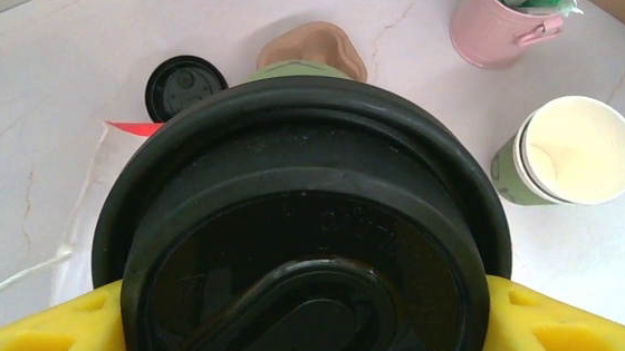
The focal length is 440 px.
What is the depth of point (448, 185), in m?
0.09
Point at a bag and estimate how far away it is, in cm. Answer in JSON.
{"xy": [131, 128], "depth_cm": 49.3}
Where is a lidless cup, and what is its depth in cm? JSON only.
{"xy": [568, 150], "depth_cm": 41.2}
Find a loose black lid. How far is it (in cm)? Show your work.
Position in the image: (183, 88)
Edge pixels: (145, 102), (212, 65)
Size in pixels = √((212 − 145)² + (102 − 65)²) = 77 px
Physical size ≈ 8.3 cm
Depth = focal length × physical size ÷ size in pixels = 440 × 8.3 ÷ 77 = 47.4 cm
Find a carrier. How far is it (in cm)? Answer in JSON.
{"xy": [317, 49], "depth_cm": 48.7}
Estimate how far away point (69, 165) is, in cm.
50.3
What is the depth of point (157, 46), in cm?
53.3
